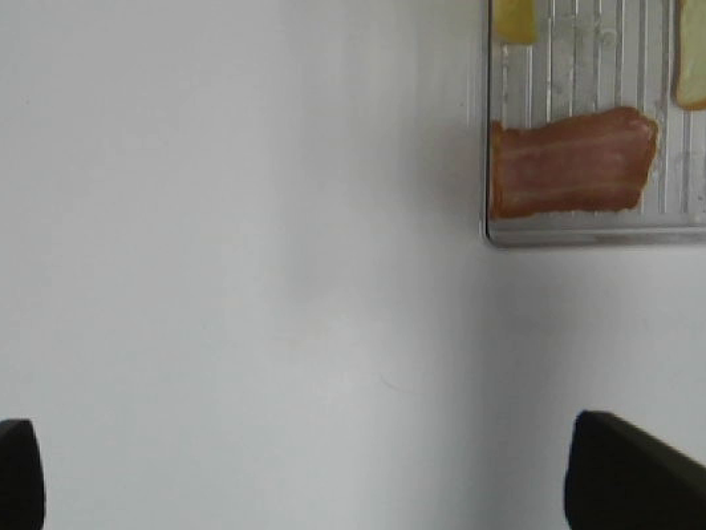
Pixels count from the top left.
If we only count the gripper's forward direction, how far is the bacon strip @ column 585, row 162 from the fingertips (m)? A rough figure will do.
about 0.22 m
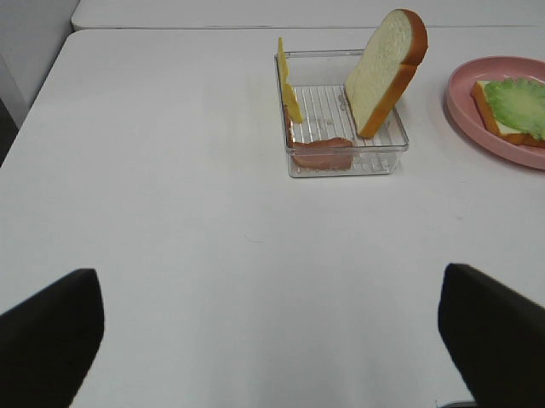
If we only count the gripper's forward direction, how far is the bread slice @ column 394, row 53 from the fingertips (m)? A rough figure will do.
about 0.38 m
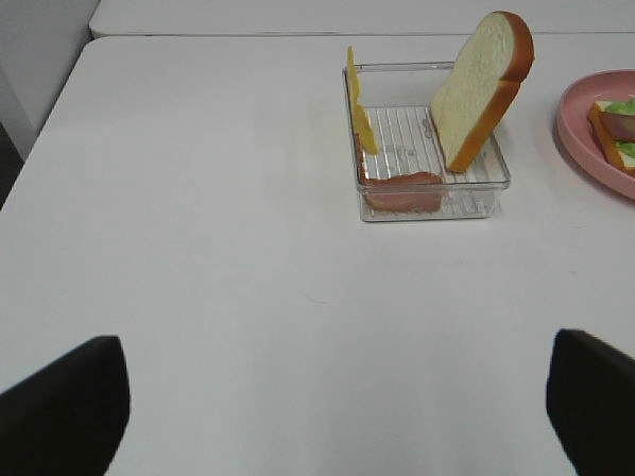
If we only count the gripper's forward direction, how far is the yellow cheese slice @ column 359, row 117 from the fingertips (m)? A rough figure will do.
about 0.42 m
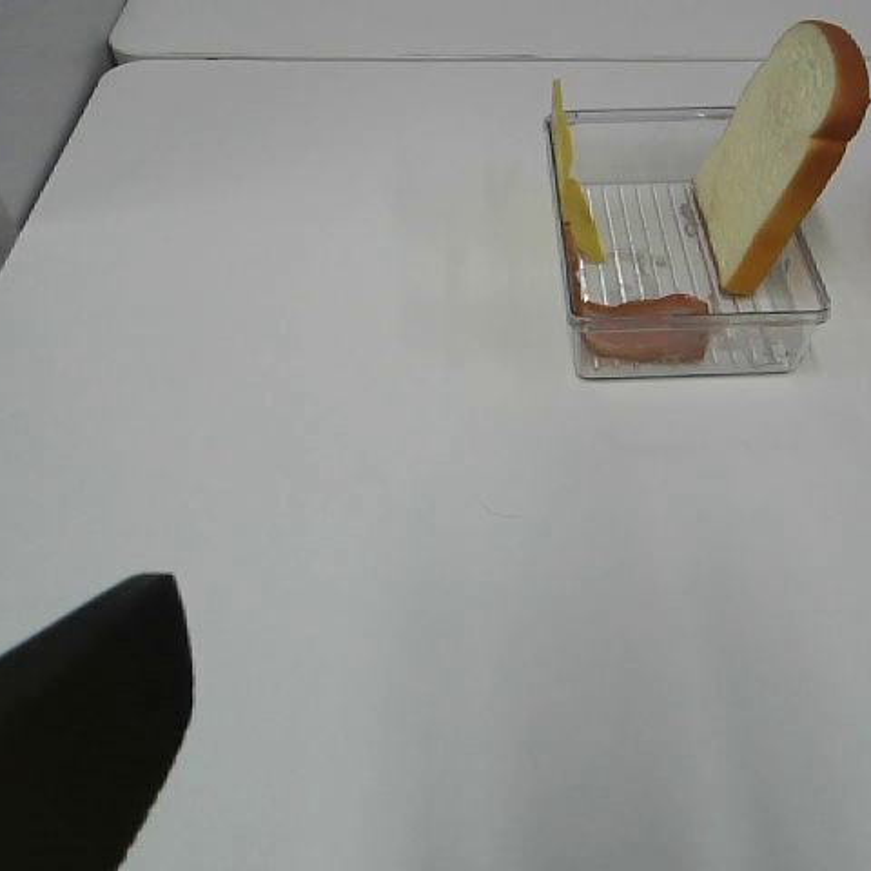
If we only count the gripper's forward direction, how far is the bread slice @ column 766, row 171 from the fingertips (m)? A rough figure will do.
about 0.40 m
